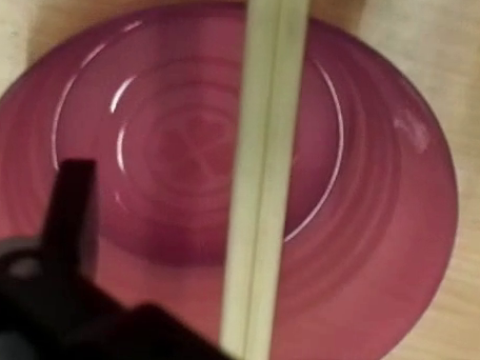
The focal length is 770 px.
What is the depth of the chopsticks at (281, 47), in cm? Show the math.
Actual size ~ 1.2 cm
Opposite edges: (244, 44), (303, 49)
Size in the image = sqrt((303 - 244)**2 + (49 - 44)**2) = 59 px
Depth = focal length * actual size / size in the image = 770 * 1.2 / 59 = 15.7 cm
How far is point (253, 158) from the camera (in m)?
0.168
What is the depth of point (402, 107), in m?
0.186
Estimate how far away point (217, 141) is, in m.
0.222
